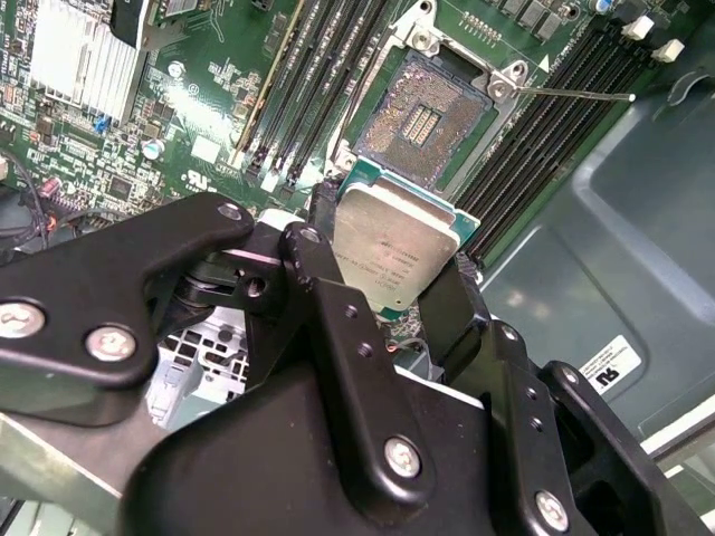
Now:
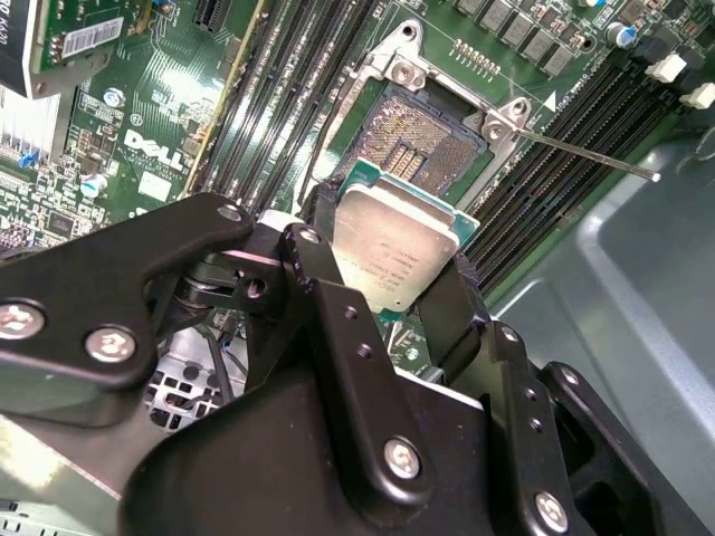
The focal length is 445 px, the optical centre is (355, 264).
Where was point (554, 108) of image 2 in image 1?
[548, 69]
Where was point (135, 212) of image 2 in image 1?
[186, 175]
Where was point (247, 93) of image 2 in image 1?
[289, 62]
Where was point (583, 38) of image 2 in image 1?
[569, 8]
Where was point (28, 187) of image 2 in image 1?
[95, 153]
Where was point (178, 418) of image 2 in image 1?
[217, 372]
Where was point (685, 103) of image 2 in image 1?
[655, 58]
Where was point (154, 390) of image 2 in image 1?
[194, 349]
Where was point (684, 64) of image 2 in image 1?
[652, 23]
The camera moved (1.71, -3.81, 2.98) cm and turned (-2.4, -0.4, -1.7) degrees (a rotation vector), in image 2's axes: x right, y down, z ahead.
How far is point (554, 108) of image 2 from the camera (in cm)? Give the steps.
Same point in image 1: (548, 69)
Lens distortion: small
Without the rotation = (548, 69) rotated by (2.4, 0.4, 1.7) degrees = (562, 52)
Parallax in y = 52 - 108 = -56 px
Pixels from centre = 52 - 264 = -212 px
Depth = (focal length · move down - pixels from centre · move ahead) / parallax = (445 · (-3.81) - (-212) · 2.98) / (-56) = (-1695.45 - (-631.76)) / (-56) = -1063.69 / (-56) = 19.0 cm
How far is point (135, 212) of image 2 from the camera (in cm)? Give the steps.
Same point in image 1: (186, 175)
Lens distortion: small
Without the rotation = (186, 175) rotated by (2.4, 0.4, 1.7) degrees = (191, 151)
Parallax in y = 151 - 212 = -61 px
Pixels from centre = 151 - 264 = -113 px
Depth = (focal length · move down - pixels from centre · move ahead) / parallax = (445 · (-3.81) - (-113) · 2.98) / (-61) = (-1695.45 - (-336.74)) / (-61) = -1358.71 / (-61) = 22.3 cm
